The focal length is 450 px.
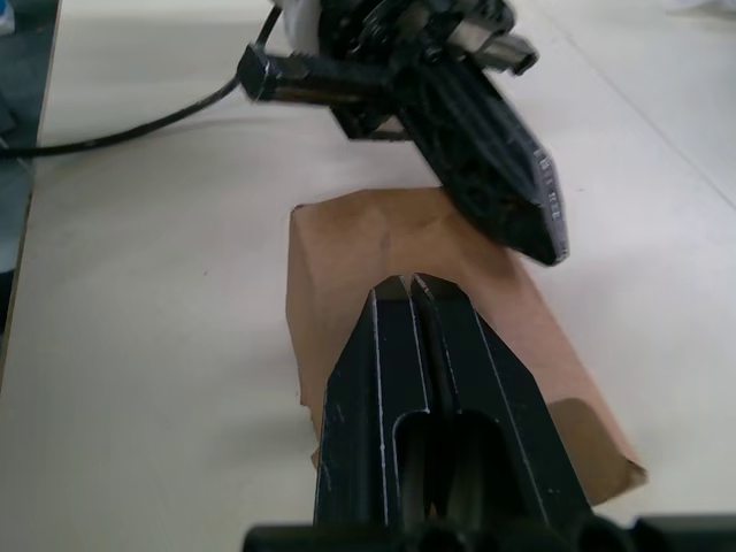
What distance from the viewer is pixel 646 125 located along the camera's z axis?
298mm

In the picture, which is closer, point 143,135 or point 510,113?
point 510,113

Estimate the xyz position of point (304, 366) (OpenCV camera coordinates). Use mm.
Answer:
(-18, 25, 124)

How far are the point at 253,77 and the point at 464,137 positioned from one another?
0.200ft

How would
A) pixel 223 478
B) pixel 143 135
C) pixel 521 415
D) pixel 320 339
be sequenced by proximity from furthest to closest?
pixel 143 135 → pixel 223 478 → pixel 320 339 → pixel 521 415

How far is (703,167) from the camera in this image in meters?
0.281

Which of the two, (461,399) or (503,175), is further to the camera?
(503,175)

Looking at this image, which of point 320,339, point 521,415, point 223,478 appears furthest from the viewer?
point 223,478

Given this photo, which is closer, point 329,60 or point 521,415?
point 521,415

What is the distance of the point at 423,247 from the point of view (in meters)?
0.120

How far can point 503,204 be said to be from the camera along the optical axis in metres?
0.128

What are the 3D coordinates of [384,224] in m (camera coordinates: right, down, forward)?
(0.004, -0.013, 0.121)

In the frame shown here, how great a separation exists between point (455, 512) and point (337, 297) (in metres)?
0.059

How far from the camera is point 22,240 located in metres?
0.205

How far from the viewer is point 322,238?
12.0 centimetres

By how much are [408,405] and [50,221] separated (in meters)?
0.221

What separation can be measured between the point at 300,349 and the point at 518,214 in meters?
0.071

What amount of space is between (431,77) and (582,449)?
106 millimetres

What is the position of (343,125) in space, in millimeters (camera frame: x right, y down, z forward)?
(-10, -57, 172)

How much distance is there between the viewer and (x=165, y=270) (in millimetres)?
200

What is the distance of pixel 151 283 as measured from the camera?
7.71 inches

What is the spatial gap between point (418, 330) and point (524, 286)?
6.1 cm

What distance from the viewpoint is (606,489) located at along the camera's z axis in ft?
0.302
